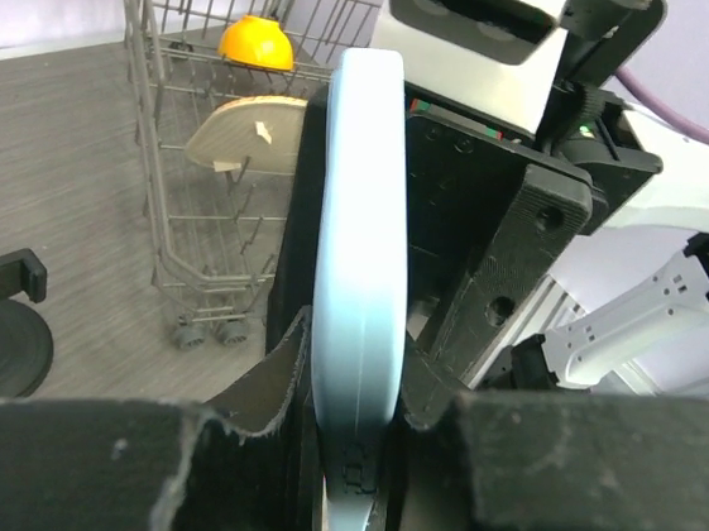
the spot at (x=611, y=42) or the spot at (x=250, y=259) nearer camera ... the spot at (x=611, y=42)
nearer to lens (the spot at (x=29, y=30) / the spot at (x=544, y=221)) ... the spot at (x=544, y=221)
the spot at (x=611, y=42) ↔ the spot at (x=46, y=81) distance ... 0.669 m
